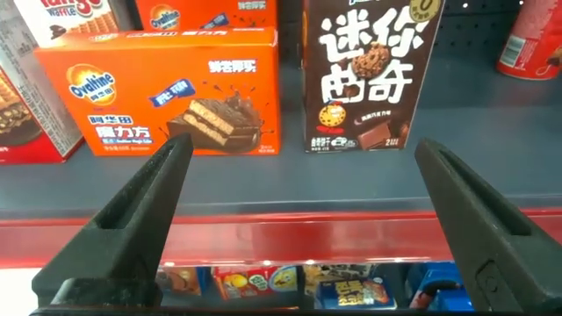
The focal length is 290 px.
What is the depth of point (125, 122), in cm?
24.2
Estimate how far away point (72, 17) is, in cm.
34.5
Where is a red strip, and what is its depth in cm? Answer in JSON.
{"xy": [281, 237], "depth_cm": 21.2}
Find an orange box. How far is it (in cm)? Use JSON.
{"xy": [167, 92], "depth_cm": 22.0}
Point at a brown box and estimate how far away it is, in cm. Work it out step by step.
Pixel: (369, 75)
Edge pixels: (305, 76), (424, 76)
Apparent size = 424 − 305 = 119 px
Actual size ≈ 9.1 cm
Depth = focal length × actual size ÷ apparent size = 290 × 9.1 ÷ 119 = 22.2 cm
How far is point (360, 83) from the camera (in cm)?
21.5
